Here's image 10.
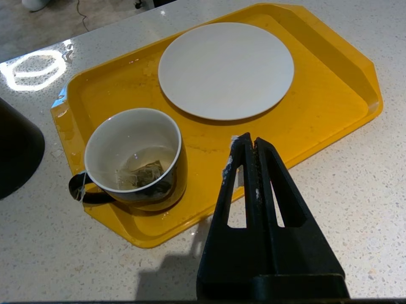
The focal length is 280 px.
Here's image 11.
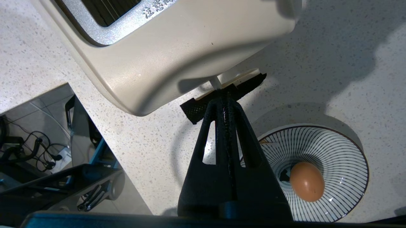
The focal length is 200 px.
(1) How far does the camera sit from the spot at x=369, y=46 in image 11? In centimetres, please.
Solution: The depth is 25.1 cm.
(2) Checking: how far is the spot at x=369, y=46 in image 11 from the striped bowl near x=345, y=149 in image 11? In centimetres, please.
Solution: Estimated: 13.4 cm.
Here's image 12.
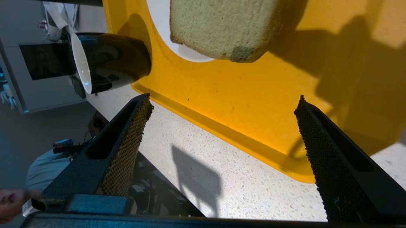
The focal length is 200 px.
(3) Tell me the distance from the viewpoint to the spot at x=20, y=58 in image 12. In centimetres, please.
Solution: Maybe 145.1 cm.
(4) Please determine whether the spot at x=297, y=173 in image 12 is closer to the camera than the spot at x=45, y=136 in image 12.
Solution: yes
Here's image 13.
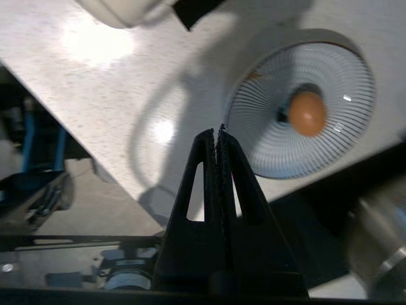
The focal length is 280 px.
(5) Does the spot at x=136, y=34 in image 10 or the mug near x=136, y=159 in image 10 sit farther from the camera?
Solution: It's the spot at x=136, y=34 in image 10.
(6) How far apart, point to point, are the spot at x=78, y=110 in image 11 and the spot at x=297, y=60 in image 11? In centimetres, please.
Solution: Estimated: 106.5 cm.
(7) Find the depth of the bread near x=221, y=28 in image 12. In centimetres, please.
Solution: 15.8 cm or so.
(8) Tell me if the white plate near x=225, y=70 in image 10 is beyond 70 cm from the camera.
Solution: no
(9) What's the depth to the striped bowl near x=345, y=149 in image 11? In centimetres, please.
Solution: The depth is 28.0 cm.
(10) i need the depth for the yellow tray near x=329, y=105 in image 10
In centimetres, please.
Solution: Roughly 38.6 cm.
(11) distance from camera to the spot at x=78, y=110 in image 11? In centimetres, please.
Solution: About 102.4 cm.
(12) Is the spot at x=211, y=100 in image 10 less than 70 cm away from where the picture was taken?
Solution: yes
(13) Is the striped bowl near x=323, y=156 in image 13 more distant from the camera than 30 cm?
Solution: yes
